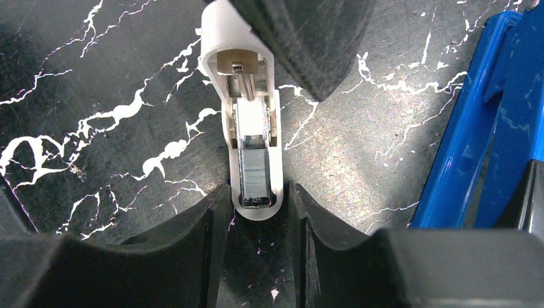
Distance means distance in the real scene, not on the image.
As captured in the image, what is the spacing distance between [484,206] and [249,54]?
0.11 metres

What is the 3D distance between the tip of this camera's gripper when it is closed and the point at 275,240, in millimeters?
30

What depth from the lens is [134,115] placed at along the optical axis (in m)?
0.15

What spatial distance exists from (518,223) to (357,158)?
0.07m

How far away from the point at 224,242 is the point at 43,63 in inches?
5.50

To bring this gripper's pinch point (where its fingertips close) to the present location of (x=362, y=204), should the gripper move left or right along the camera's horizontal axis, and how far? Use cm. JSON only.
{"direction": "right", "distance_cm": 5.7}

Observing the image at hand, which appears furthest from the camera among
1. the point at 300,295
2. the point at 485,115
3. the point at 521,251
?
the point at 485,115

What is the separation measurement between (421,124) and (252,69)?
4.20 inches

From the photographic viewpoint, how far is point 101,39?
0.15 m

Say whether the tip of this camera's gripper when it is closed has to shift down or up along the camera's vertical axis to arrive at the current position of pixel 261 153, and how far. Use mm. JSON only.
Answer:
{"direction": "up", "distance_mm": 19}

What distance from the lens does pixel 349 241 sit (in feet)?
0.23

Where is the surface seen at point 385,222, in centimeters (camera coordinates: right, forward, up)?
(6.3, 15.3, -3.6)

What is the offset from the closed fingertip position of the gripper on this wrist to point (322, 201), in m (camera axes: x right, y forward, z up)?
(0.035, 0.004, -0.007)

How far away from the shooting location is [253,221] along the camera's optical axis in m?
0.15

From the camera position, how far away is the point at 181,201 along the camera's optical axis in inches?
6.03

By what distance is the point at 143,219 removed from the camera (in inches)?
6.03

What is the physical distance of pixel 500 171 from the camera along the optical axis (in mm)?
113

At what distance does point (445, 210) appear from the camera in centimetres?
14.5

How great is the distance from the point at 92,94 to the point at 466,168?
0.671 feet

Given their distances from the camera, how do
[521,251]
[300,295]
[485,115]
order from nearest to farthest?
[521,251]
[300,295]
[485,115]

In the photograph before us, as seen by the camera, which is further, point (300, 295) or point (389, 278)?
point (300, 295)

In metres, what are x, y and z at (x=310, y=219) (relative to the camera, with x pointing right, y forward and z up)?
(0.012, 0.092, -0.021)

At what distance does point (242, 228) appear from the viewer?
0.503 ft

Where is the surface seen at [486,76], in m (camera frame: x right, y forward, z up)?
(0.111, 0.143, 0.042)

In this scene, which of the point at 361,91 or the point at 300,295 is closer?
the point at 300,295

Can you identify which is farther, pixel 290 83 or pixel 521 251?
pixel 290 83

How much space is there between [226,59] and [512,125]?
0.12 metres
